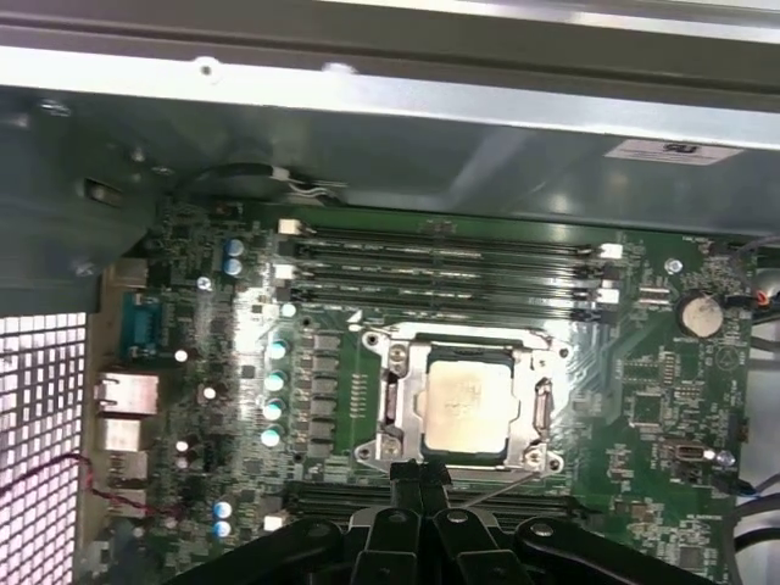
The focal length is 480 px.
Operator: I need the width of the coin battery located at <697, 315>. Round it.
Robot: approximately 2 centimeters
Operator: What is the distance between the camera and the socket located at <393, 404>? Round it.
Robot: approximately 23 centimeters
